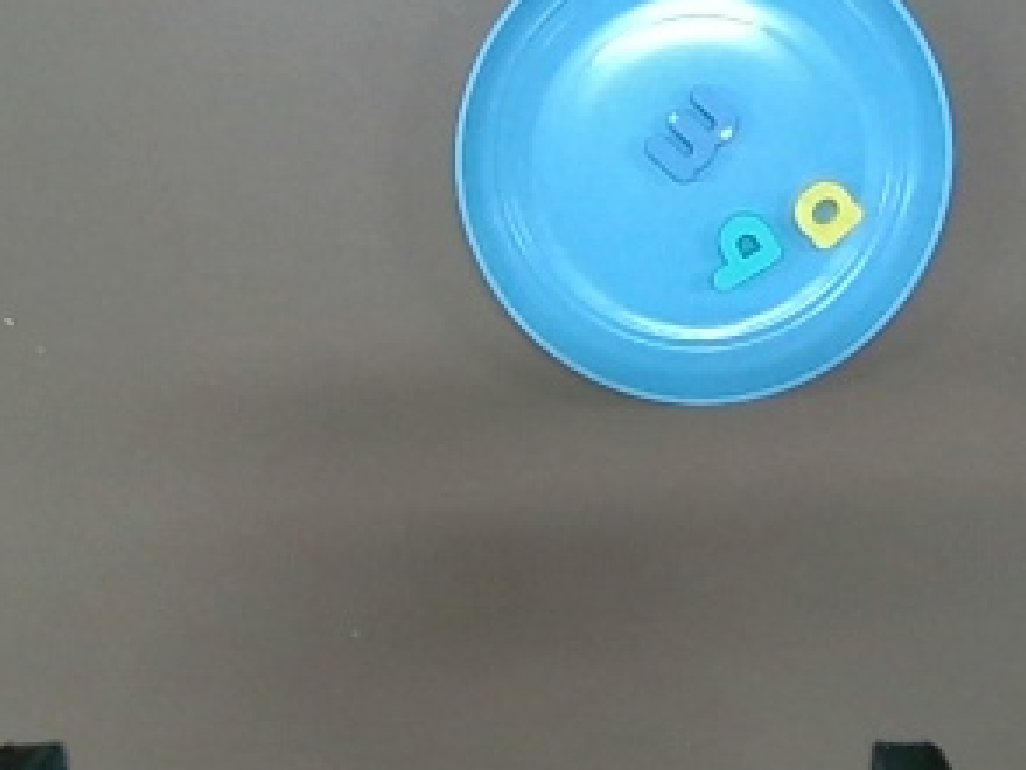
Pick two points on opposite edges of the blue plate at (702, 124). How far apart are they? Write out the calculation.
Physical span ≈ 19.7 cm
Edges: (456, 157), (950, 157)
Span in pixels = 950 − 456 = 494 px
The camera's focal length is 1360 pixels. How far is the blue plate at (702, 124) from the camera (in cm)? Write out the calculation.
Depth = focal length × physical span / span in pixels = 1360 × 19.7 / 494 = 54.2 cm
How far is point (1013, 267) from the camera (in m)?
0.57
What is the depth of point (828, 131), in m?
0.55
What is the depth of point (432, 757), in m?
0.61
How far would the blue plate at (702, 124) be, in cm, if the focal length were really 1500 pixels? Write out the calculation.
Depth = focal length × physical span / span in pixels = 1500 × 19.7 / 494 = 59.8 cm
